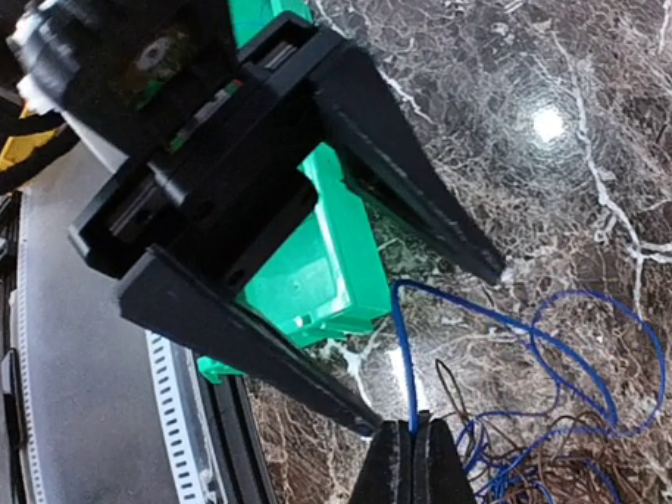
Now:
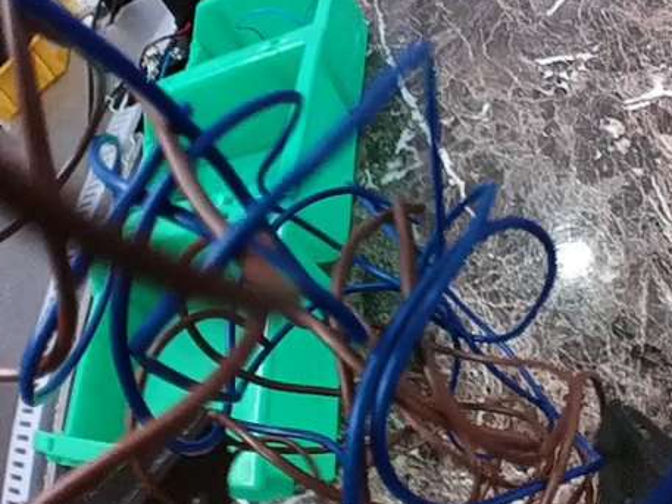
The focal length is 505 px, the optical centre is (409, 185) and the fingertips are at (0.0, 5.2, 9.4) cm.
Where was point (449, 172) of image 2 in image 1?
[401, 93]
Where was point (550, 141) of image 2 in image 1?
[461, 51]
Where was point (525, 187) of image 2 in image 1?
[453, 87]
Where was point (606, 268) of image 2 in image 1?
[516, 122]
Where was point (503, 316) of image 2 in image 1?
[462, 172]
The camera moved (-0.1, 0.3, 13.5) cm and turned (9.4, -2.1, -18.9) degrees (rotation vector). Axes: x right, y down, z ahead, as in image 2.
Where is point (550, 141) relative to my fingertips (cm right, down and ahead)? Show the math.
In image 1: (461, 51)
Lens distortion: small
Corrected for the turn = (461, 51) rotated by (-9.4, 2.1, 18.9) degrees = (504, 161)
Shift in x = 504 - 550 = -46 px
Pixels from centre = 504 - 409 = 95 px
Depth = (focal length * move right - pixels from centre * move ahead) / shift = (505 * (-0.1) - 95 * 13.5) / (-46) = (-50.5 - 1282.5) / (-46) = -1333 / (-46) = 29.0 cm
Right of the camera ≈ 8.3 cm
Down from the camera ≈ -2.5 cm
Offset = (right, down, depth) - fingertips = (8.3, -2.5, 29.0) - (0.0, 5.2, 9.4) = (8.3, -7.7, 19.6) cm
Between the fingers? no
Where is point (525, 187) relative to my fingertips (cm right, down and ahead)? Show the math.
In image 1: (453, 87)
Lens distortion: small
Corrected for the turn = (453, 87) rotated by (-9.4, 2.1, 18.9) degrees = (486, 192)
Shift in x = 486 - 525 = -39 px
Pixels from centre = 486 - 409 = 77 px
Depth = (focal length * move right - pixels from centre * move ahead) / shift = (505 * (-0.1) - 77 * 13.5) / (-39) = (-50.5 - 1039.5) / (-39) = -1090 / (-39) = 27.9 cm
Right of the camera = (x - centre x) * depth / focal length = (525 - 409) * 27.9 / 505 = 6.4 cm
Down from the camera = (y - centre y) * depth / focal length = (187 - 185) * 27.9 / 505 = 0.1 cm
Offset = (right, down, depth) - fingertips = (6.4, 0.1, 27.9) - (0.0, 5.2, 9.4) = (6.4, -5.1, 18.5) cm
Between the fingers? no
